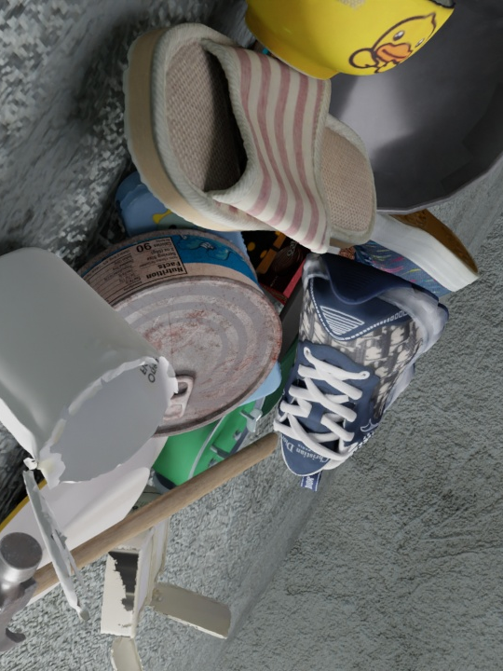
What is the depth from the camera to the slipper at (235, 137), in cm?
48.2
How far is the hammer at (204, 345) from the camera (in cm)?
61.9
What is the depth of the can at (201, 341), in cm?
50.5
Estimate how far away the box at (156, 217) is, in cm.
54.1
